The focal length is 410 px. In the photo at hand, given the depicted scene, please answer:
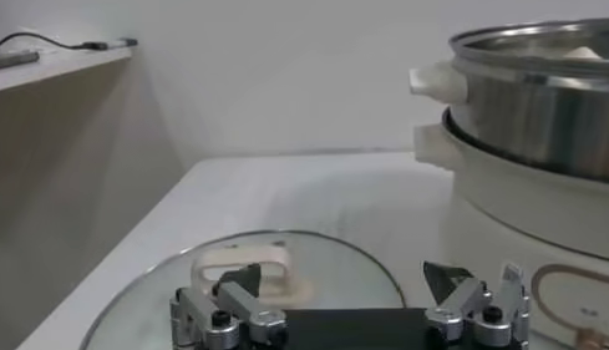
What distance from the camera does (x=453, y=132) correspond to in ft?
1.148

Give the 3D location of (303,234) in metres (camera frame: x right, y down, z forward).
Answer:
(-0.001, 0.070, 0.484)

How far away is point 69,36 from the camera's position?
0.719 meters

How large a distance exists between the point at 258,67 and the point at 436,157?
425 mm

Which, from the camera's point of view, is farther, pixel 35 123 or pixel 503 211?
pixel 35 123

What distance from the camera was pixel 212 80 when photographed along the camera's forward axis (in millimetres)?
714

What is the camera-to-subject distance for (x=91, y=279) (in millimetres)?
454

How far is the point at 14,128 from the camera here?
790 mm

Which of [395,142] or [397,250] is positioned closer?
[397,250]

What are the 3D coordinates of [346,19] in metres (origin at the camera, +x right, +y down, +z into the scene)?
(0.068, -0.247, 0.647)

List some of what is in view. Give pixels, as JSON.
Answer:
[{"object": "glass lid", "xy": [163, 314]}]

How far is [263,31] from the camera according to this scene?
67.2cm

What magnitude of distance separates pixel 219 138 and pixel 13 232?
1.696ft

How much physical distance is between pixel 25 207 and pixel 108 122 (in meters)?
0.282

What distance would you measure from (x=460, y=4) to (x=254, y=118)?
1.258ft

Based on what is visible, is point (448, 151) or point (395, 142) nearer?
point (448, 151)

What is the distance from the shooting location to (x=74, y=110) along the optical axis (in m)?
0.763

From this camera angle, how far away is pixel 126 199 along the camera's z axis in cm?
82.4
